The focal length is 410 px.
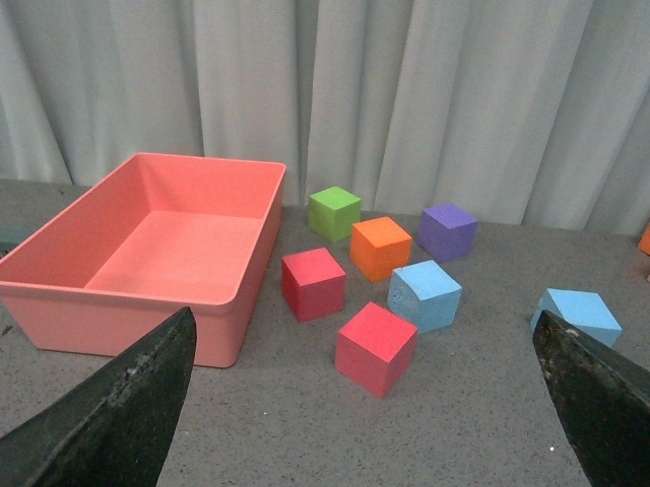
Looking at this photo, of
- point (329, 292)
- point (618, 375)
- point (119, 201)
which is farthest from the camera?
point (119, 201)

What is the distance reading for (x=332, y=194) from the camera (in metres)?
0.649

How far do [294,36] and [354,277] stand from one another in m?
0.364

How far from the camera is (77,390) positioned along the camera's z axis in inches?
2.75

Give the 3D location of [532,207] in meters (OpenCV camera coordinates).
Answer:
(0.373, -0.076, 0.723)

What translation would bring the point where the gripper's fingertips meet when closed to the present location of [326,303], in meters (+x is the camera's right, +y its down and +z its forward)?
(-0.008, 0.047, 0.386)

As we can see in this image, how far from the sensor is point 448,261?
615mm

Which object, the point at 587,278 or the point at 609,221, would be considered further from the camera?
the point at 609,221

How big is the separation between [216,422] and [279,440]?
61mm

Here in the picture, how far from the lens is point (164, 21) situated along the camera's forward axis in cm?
59.1

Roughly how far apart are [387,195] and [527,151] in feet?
0.762

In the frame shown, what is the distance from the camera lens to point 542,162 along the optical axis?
677 millimetres

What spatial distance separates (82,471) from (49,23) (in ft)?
2.568

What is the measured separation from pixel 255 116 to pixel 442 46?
29.9 cm

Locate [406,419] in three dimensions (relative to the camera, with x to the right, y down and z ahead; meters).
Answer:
(0.078, 0.162, 0.384)

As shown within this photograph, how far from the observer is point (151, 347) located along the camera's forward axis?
81 millimetres

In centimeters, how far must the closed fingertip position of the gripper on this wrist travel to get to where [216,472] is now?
30.1

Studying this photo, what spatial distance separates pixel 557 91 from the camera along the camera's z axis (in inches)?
23.35

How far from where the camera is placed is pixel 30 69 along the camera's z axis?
0.657m

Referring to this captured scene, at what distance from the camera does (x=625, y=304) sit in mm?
554

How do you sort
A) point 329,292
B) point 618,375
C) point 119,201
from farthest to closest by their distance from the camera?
point 119,201 → point 329,292 → point 618,375

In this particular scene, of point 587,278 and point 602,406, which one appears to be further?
point 587,278

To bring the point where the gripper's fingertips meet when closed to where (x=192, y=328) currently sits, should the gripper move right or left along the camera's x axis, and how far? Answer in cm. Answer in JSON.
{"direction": "left", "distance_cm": 4.2}

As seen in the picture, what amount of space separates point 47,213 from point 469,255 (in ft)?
2.274

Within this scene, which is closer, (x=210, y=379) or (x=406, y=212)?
(x=210, y=379)

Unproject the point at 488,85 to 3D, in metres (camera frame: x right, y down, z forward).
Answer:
(0.244, -0.245, 0.602)

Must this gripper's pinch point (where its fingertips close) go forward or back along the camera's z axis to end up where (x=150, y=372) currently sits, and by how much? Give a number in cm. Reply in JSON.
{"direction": "back", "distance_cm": 2.5}
